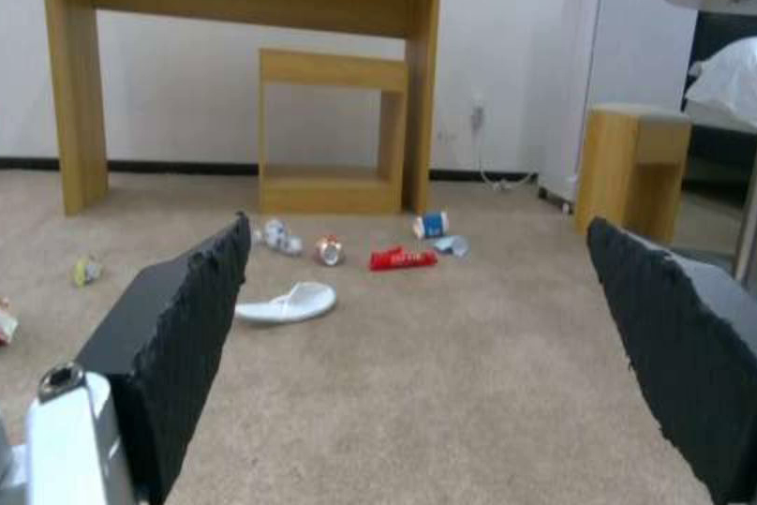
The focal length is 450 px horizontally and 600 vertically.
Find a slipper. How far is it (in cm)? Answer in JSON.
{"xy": [307, 300], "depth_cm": 111.4}
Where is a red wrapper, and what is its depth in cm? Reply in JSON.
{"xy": [389, 259], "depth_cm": 137.6}
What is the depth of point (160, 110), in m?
2.14
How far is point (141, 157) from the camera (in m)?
2.16
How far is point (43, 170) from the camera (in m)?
2.04
